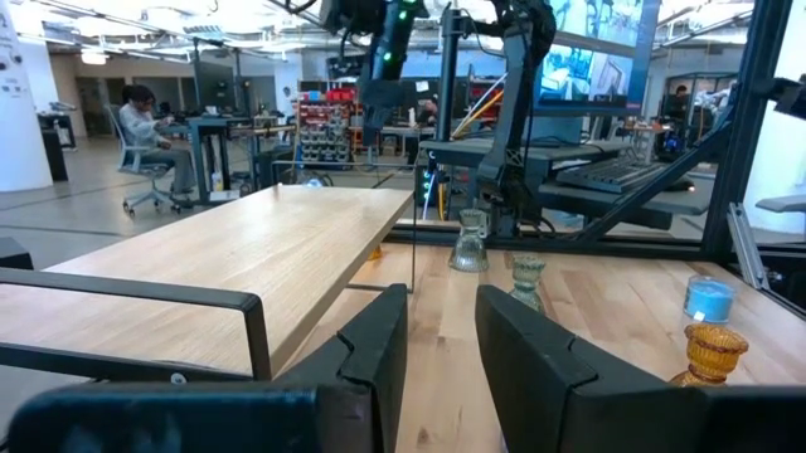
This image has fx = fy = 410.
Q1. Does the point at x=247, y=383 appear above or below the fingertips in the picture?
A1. below

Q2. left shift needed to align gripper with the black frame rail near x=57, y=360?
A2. yes

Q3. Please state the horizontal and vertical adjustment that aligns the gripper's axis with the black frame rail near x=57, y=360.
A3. 0.167 m to the left, then 0.061 m down

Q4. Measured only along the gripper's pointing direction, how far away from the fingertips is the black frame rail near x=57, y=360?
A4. 0.053 m

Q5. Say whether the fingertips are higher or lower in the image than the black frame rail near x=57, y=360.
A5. higher

